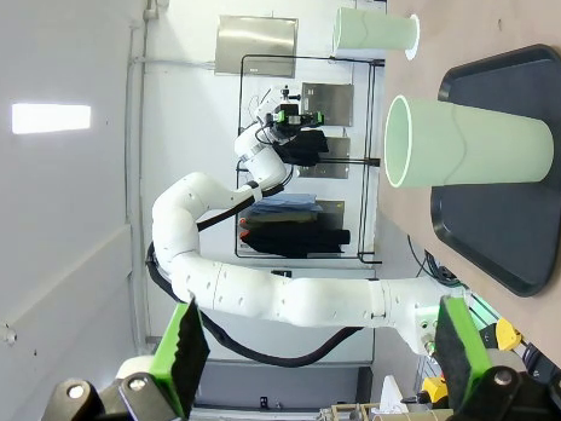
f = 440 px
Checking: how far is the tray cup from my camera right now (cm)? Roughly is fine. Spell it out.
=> Thirty-eight centimetres.
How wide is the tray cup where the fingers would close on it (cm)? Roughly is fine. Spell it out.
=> Seven centimetres.
